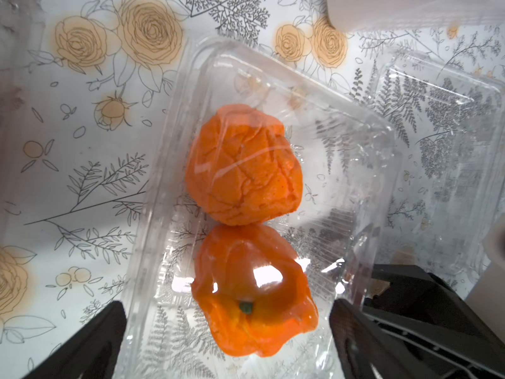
to get to the container at pixel 341,138, which way does the gripper go and how far on each axis
Right 4.2in / up 1.5in / forward 5.2in

